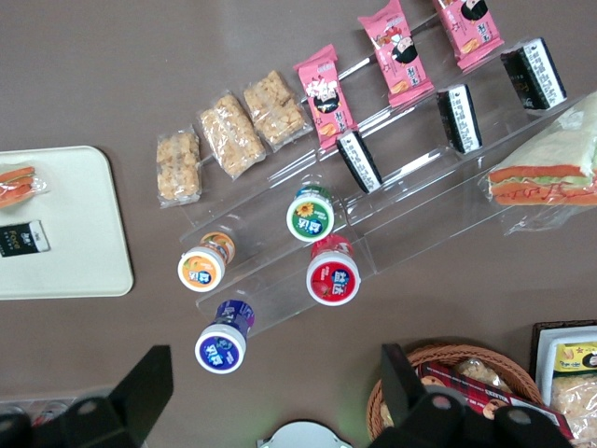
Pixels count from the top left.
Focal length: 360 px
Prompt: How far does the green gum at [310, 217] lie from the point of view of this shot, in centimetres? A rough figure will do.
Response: 41 centimetres

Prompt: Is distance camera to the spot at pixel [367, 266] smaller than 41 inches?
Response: yep

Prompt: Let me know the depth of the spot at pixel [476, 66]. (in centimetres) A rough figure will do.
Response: 46 centimetres

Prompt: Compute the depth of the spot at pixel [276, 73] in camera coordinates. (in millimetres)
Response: 511 millimetres

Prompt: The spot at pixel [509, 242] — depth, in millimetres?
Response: 574 millimetres

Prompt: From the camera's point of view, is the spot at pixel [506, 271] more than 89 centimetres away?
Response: nope

